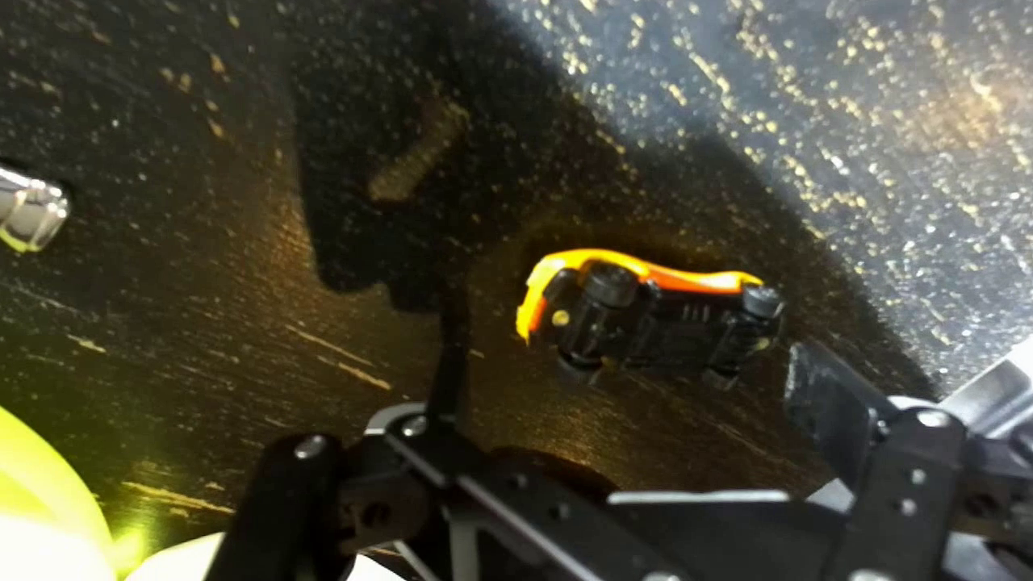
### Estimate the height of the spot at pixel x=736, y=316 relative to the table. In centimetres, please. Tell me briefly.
Measured up from the table, the spot at pixel x=736, y=316 is at 2cm.

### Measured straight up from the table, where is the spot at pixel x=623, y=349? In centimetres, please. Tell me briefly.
Measured up from the table, the spot at pixel x=623, y=349 is at 2cm.

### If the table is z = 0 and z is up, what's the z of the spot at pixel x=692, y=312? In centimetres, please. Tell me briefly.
Measured up from the table, the spot at pixel x=692, y=312 is at 2cm.

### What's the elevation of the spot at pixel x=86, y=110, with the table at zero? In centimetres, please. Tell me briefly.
Relative to the table, the height of the spot at pixel x=86, y=110 is 0cm.

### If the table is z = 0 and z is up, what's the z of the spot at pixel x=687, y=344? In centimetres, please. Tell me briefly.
Measured up from the table, the spot at pixel x=687, y=344 is at 2cm.

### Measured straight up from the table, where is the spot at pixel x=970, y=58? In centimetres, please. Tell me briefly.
Measured up from the table, the spot at pixel x=970, y=58 is at 0cm.

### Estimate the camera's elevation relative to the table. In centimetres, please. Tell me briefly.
The camera is 13cm above the table.

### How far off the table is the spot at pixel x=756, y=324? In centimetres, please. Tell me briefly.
Measured up from the table, the spot at pixel x=756, y=324 is at 2cm.

